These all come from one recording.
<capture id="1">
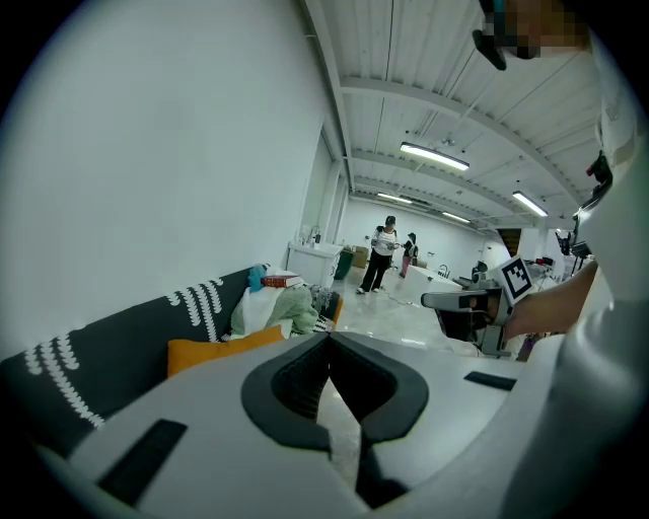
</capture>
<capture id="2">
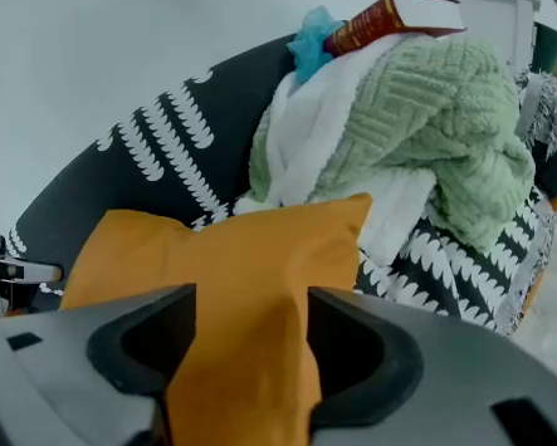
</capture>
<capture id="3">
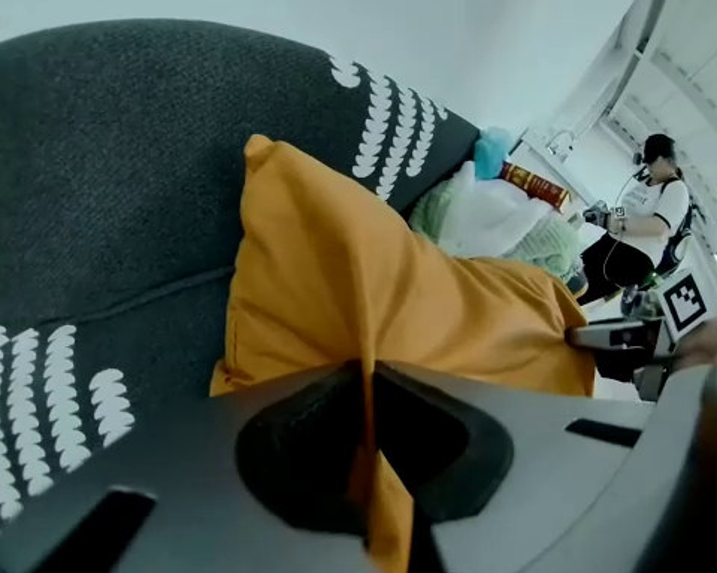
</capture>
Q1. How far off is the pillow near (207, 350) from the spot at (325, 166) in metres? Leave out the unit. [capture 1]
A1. 3.0

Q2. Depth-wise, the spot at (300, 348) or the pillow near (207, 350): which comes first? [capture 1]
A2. spot at (300, 348)

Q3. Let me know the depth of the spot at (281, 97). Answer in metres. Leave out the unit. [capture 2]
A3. 0.3

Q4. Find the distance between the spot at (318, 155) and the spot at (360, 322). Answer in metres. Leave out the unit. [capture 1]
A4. 2.6

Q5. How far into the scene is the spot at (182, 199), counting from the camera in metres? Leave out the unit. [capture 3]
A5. 0.2

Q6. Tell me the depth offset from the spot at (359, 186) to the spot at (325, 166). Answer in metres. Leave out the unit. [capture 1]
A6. -1.7

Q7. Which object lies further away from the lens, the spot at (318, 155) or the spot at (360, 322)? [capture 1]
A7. spot at (318, 155)

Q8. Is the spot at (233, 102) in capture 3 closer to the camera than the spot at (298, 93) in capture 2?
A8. Yep

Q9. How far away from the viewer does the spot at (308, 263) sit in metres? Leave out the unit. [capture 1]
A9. 1.6

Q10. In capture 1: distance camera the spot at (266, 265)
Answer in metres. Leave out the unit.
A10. 1.2

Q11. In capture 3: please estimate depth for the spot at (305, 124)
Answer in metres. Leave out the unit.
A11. 0.2

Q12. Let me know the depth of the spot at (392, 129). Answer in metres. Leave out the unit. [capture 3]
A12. 0.3

